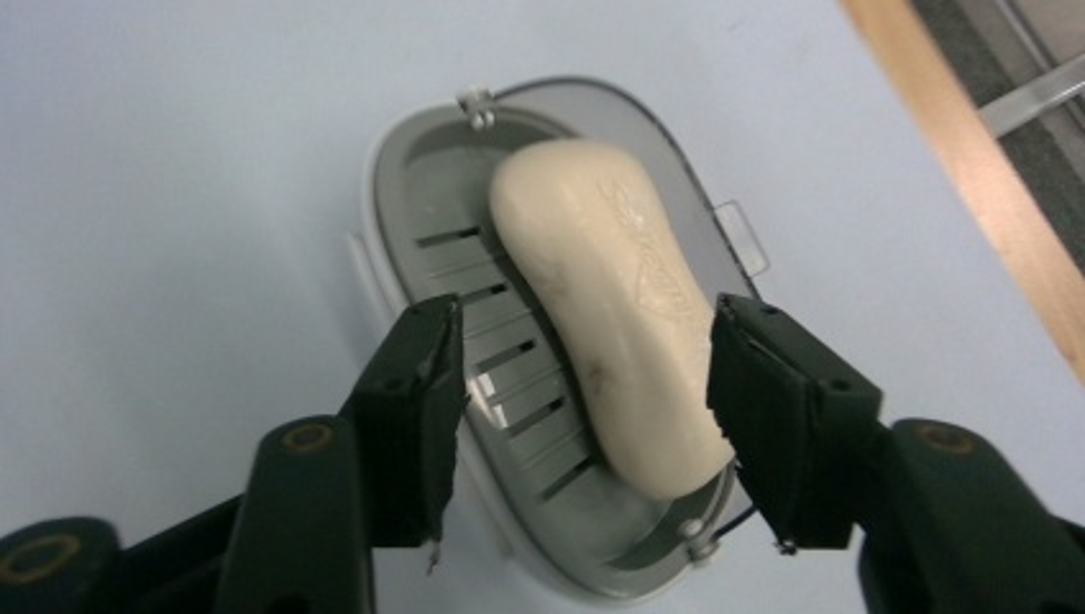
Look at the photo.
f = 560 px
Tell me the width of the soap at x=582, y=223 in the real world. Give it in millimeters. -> I'd put it at 38 mm.
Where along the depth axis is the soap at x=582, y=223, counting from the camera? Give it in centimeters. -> The depth is 14.3 cm.
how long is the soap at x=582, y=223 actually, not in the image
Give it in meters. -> Around 0.097 m, longest side.
